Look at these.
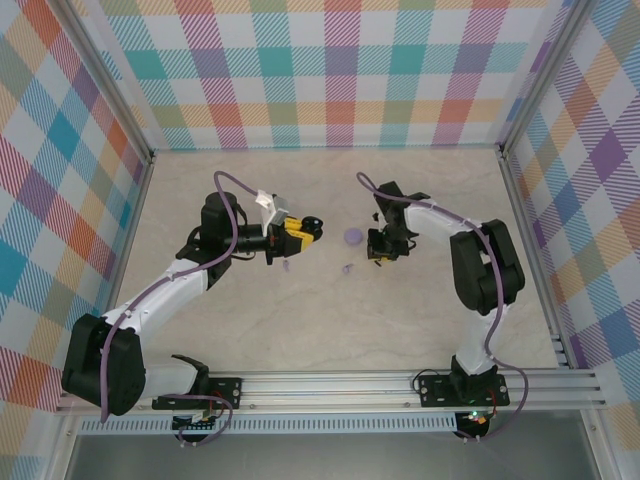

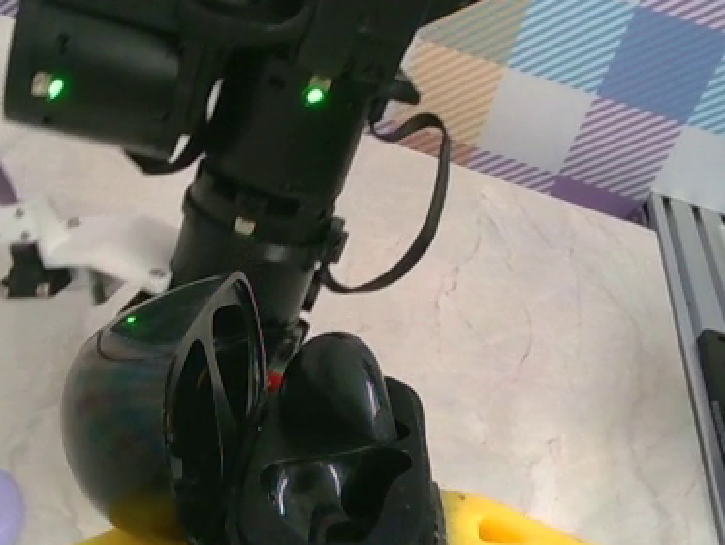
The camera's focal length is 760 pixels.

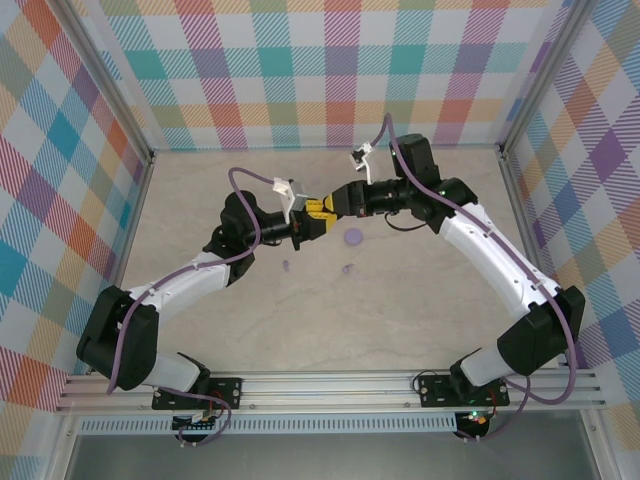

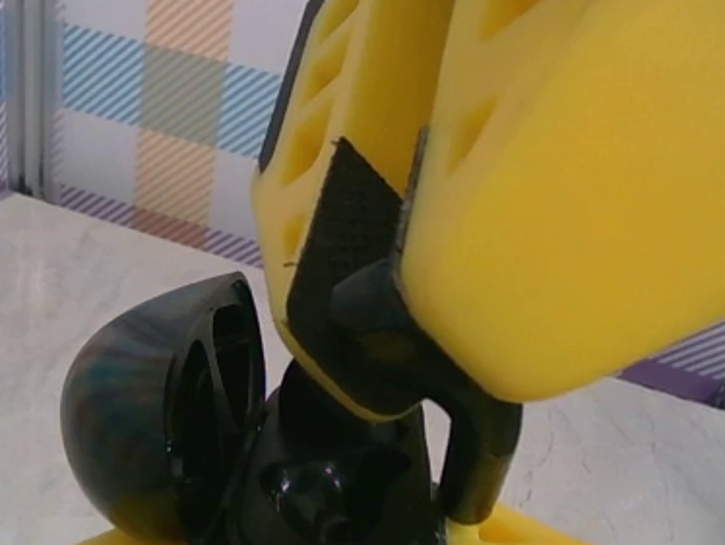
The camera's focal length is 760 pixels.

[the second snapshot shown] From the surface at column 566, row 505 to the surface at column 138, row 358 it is 39.7 centimeters.
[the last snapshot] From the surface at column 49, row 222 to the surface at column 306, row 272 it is 70.7 centimeters.
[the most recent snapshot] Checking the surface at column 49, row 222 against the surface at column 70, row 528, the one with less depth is the surface at column 70, row 528.
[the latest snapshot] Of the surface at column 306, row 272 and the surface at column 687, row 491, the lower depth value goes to the surface at column 306, row 272.
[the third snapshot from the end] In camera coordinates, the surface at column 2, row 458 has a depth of 35.6 centimeters.
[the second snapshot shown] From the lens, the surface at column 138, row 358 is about 7.0 centimeters away.
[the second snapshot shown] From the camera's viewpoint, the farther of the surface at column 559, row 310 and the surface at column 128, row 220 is the surface at column 559, row 310.
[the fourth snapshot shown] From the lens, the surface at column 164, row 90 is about 74.6 centimeters away.
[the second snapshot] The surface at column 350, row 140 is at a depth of 27.4 centimeters.
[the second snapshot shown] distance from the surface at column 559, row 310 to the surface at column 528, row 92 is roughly 26.0 centimeters
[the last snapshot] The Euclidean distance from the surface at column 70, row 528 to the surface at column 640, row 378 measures 53.9 centimeters.
